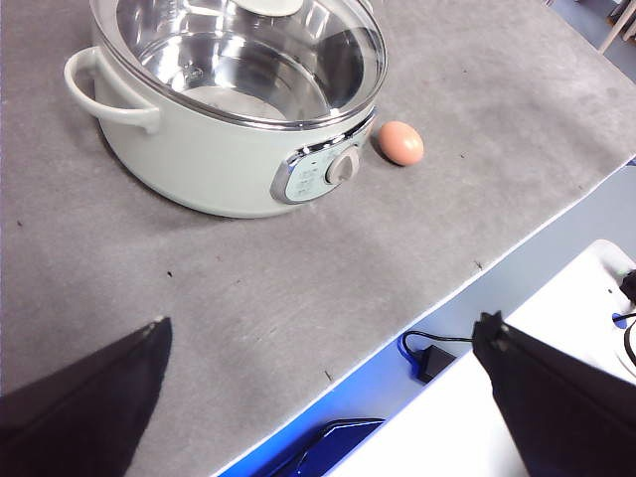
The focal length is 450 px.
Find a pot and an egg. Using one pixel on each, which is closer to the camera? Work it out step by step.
Pot: at (199, 148), depth ≈ 33.4 cm
Egg: at (400, 142), depth ≈ 52.8 cm
Depths: 33.4 < 52.8
Answer: pot
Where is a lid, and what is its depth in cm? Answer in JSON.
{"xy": [248, 51], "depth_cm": 47.3}
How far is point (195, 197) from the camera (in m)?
0.381
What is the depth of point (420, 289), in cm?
46.0
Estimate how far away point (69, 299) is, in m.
0.350
